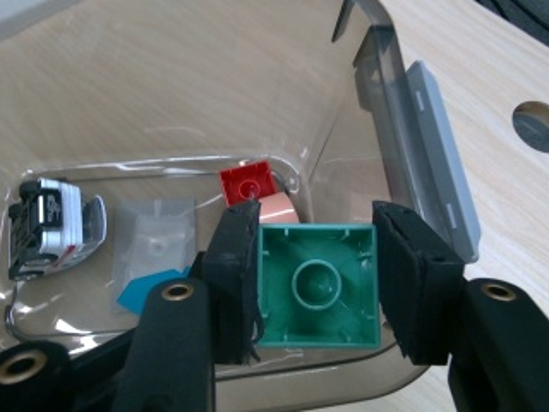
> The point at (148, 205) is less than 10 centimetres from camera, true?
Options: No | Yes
No
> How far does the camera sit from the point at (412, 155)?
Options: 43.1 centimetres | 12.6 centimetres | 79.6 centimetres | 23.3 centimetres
12.6 centimetres
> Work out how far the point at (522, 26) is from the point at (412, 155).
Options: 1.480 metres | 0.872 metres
1.480 metres
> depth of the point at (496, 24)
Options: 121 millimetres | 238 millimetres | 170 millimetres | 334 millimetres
334 millimetres
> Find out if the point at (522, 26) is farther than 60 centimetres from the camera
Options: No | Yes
Yes
